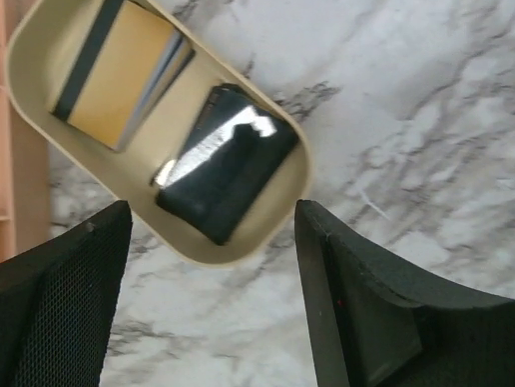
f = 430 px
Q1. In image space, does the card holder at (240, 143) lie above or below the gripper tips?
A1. Above

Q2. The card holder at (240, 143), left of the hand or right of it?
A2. Right

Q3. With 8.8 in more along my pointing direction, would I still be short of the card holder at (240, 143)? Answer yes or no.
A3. No

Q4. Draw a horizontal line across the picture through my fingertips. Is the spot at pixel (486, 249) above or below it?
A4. Below

